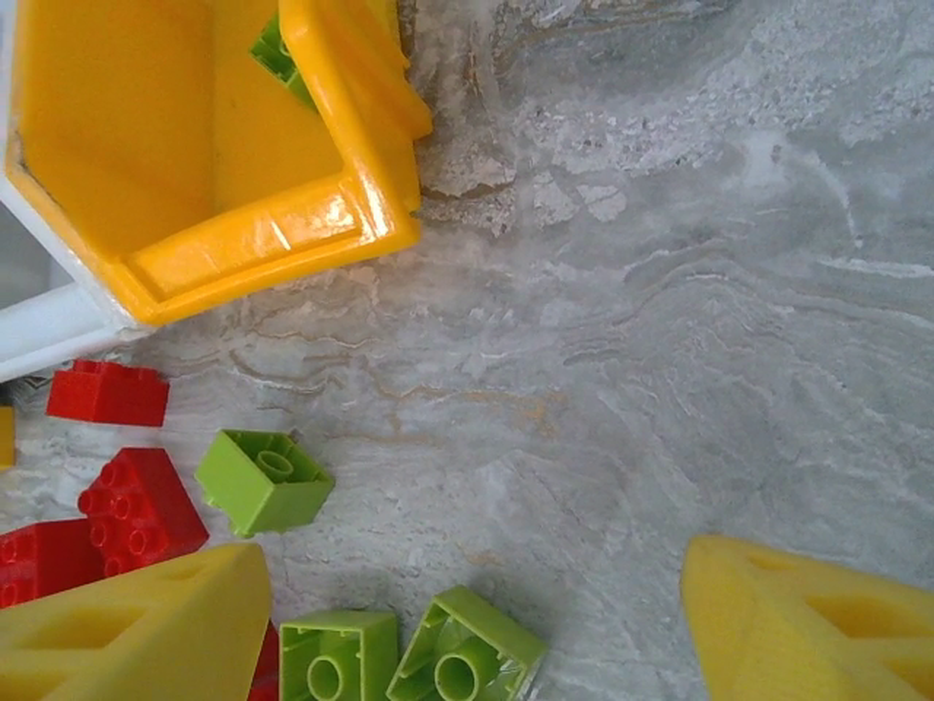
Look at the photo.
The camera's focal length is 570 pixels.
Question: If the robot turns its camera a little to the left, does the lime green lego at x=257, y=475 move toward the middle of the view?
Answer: yes

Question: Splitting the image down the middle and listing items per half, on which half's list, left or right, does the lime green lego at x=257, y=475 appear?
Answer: left

